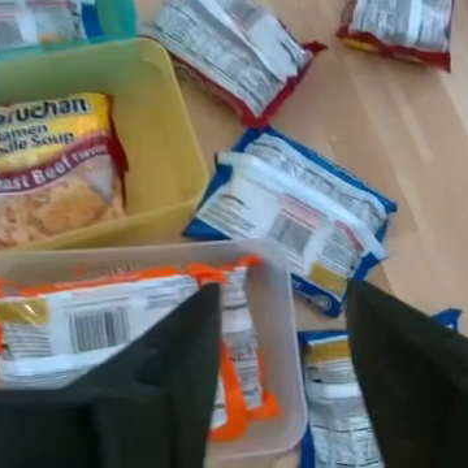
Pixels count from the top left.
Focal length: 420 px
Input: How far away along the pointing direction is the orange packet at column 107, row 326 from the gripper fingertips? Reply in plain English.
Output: The forward offset of the orange packet at column 107, row 326 from the gripper's fingertips along the approach axis is 9.5 cm.
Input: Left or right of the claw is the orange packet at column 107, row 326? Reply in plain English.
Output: The orange packet at column 107, row 326 lies to the gripper's left.
